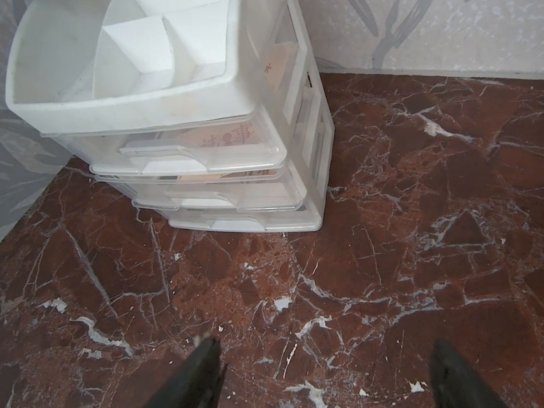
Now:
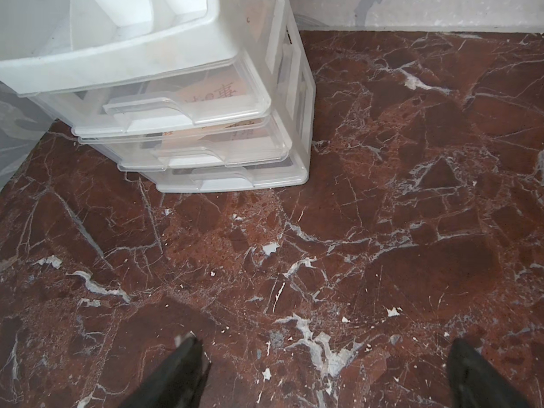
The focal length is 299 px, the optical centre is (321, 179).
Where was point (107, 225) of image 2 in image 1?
[116, 268]
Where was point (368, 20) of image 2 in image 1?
[385, 63]
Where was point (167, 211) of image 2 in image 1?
[176, 256]
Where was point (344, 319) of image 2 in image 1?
[361, 392]
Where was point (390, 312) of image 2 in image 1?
[414, 387]
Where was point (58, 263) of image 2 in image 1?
[63, 307]
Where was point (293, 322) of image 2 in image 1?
[305, 391]
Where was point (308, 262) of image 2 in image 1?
[322, 321]
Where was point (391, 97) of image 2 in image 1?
[410, 143]
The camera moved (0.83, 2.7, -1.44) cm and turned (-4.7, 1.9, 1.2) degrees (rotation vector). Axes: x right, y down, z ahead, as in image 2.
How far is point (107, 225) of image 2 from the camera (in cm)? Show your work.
Same point in image 1: (116, 268)
Lens distortion: small, but non-square pixels can throw off triangulation
Estimated depth ≈ 44.5 cm
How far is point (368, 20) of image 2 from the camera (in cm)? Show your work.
Same point in image 1: (385, 63)
Lens distortion: small, but non-square pixels can throw off triangulation
Estimated depth ≈ 53.0 cm
